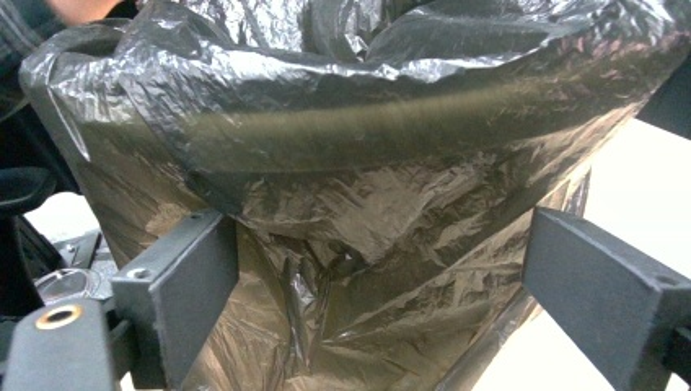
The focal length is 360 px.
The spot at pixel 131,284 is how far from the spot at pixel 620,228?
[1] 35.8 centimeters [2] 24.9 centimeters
1

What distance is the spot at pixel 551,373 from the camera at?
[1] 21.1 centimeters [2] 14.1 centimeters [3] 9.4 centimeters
1

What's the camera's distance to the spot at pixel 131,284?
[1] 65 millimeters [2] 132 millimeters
1

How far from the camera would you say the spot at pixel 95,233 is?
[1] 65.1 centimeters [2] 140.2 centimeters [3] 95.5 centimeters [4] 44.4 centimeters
2

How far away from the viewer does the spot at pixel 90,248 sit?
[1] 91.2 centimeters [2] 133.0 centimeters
2

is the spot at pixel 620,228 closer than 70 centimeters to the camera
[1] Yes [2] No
1

